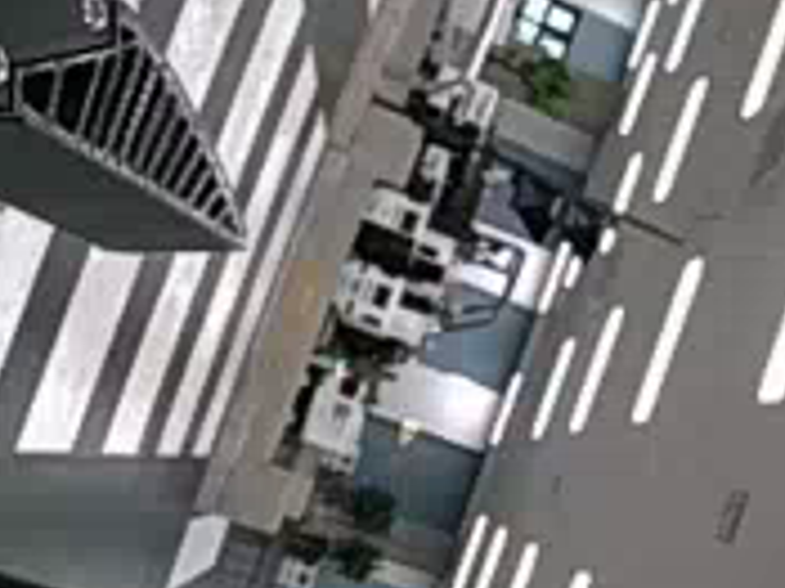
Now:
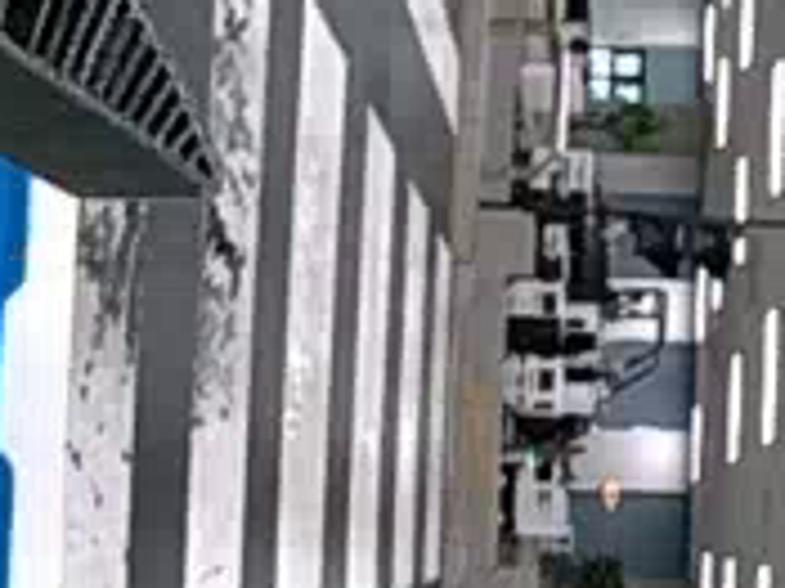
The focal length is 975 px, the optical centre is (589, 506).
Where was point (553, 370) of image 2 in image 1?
[392, 289]
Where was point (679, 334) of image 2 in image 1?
[524, 297]
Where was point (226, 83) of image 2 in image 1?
out of view
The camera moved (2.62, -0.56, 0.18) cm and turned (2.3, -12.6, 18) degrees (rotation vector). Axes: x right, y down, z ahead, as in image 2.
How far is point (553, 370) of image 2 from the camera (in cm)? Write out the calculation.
In image 1: (392, 289)
Lens distortion: small
Without the rotation = (392, 289) rotated by (-2.3, 12.6, -18) degrees = (557, 370)
Shift in x = 557 − 553 = 4 px, too small to triangulate
Estimated depth ≈ 940.1 cm
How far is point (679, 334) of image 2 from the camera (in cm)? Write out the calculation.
In image 1: (524, 297)
Lens distortion: small
Without the rotation = (524, 297) rotated by (-2.3, 12.6, -18) degrees = (680, 333)
Shift in x = 680 − 679 = 1 px, too small to triangulate
Estimated depth ≈ 1225.3 cm
